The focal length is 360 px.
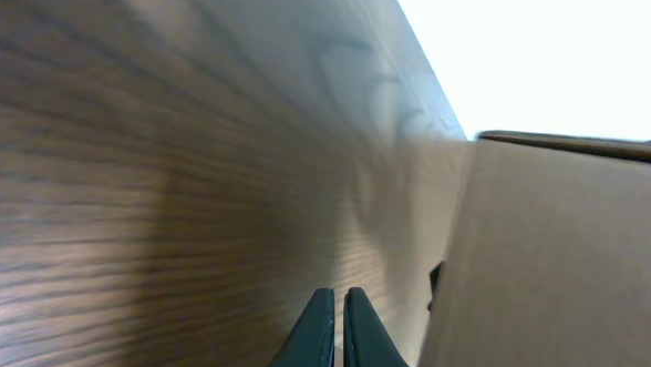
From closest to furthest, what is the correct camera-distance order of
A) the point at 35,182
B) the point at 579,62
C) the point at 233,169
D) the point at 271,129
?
the point at 35,182 < the point at 233,169 < the point at 271,129 < the point at 579,62

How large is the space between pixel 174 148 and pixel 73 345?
0.240 feet

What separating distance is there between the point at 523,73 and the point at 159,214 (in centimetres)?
55.2

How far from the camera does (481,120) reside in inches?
28.87

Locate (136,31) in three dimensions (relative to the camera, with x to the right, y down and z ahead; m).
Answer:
(-0.063, -0.050, 0.120)

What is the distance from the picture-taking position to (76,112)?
0.11 metres

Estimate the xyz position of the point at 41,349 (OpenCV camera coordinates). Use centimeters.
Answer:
(-8.5, 5.0, 11.0)

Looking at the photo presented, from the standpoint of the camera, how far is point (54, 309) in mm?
111

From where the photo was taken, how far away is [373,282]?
1.314 ft

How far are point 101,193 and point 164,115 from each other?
0.04 metres

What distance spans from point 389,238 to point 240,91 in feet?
1.00

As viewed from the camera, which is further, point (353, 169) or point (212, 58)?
point (353, 169)

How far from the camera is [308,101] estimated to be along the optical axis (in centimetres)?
22.1

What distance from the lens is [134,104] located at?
123mm

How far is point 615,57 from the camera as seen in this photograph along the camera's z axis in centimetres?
46.0

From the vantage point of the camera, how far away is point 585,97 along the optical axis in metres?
0.58

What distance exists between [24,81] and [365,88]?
0.24 meters

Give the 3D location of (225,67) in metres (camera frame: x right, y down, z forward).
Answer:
(-0.043, -0.050, 0.157)

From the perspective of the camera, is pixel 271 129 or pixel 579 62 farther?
pixel 579 62

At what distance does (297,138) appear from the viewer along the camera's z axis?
21.6 centimetres

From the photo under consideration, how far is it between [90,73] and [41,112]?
0.02 m

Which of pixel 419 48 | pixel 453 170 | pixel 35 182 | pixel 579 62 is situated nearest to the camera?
pixel 35 182

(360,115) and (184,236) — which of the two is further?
(360,115)
